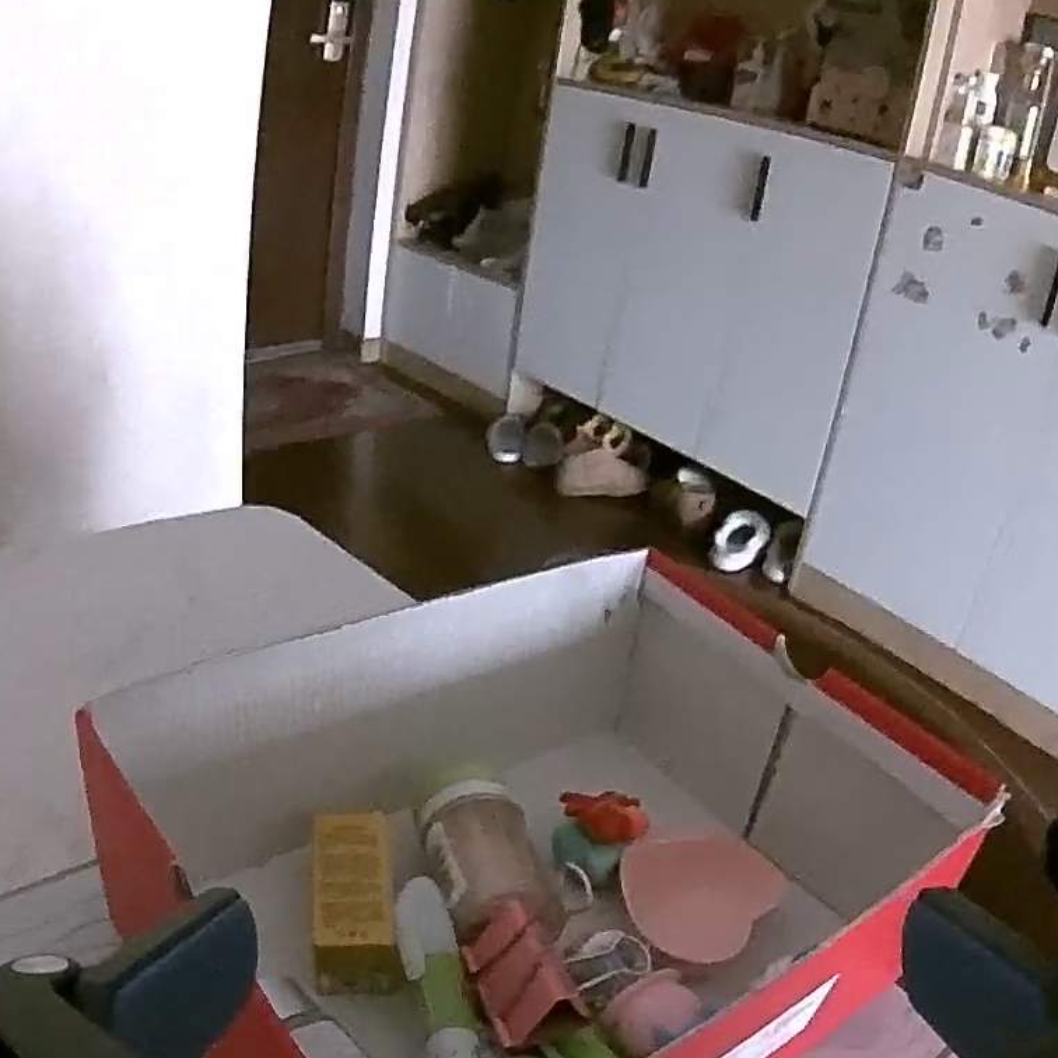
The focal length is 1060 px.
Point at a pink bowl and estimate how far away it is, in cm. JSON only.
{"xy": [697, 893], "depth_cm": 42.1}
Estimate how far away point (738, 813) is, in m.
0.477
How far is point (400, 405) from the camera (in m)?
2.778
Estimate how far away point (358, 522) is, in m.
2.225
